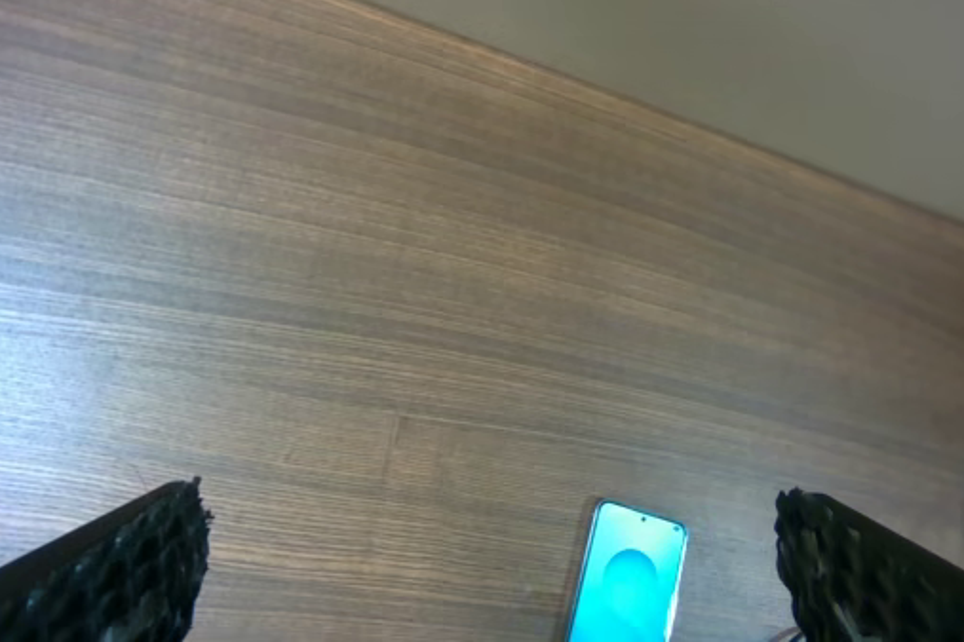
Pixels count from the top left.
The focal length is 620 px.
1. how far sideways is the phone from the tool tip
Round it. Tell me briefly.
Should be 8 cm right.
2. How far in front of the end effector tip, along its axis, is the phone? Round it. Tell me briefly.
Something like 20 cm.
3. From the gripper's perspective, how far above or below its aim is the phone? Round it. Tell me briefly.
The phone is 29 cm down.
